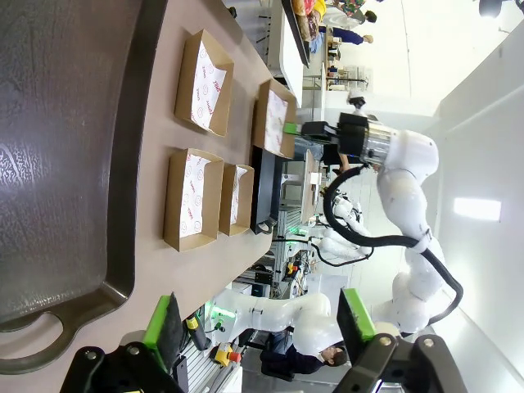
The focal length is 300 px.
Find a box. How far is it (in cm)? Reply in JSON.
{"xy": [214, 171], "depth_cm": 51.5}
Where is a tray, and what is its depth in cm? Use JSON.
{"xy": [75, 83], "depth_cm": 21.8}
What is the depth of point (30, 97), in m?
0.173
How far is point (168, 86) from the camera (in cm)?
36.9
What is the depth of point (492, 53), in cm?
222.6
